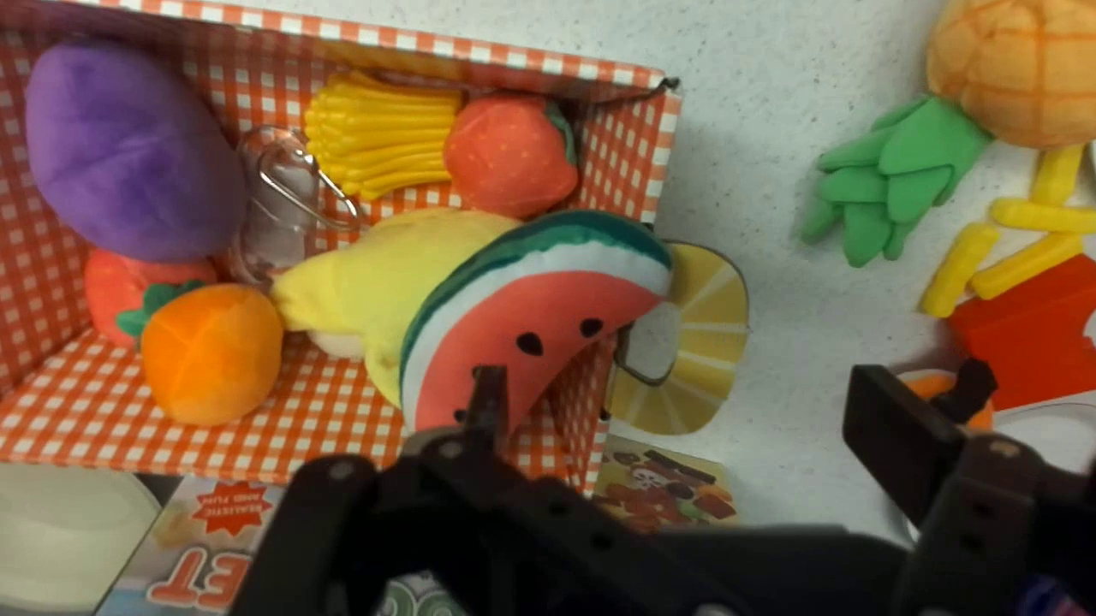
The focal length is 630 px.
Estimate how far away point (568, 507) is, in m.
0.092
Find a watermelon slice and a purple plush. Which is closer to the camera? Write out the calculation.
Watermelon slice: at (568, 276), depth ≈ 18.8 cm
Purple plush: at (134, 163), depth ≈ 22.5 cm
Comparison: 18.8 < 22.5
Answer: watermelon slice
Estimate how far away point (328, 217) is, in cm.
29.3
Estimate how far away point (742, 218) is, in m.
0.318
